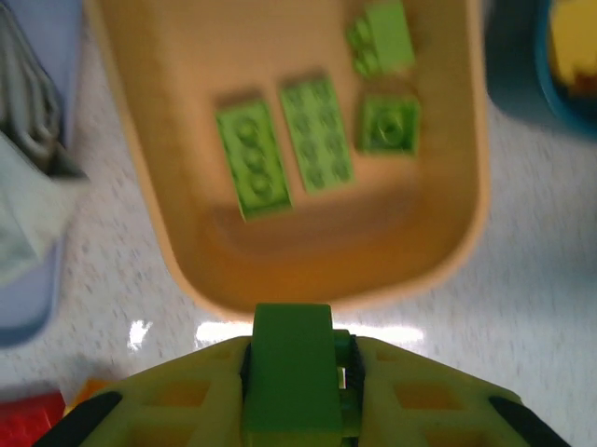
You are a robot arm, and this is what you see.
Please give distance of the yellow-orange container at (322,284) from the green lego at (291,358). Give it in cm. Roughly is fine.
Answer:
13
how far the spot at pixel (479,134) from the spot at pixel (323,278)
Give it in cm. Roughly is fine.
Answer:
11
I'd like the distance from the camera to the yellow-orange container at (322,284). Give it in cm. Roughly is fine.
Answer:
21
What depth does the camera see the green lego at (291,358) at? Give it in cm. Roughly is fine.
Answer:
8
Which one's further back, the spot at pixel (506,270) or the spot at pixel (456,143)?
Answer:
spot at pixel (506,270)
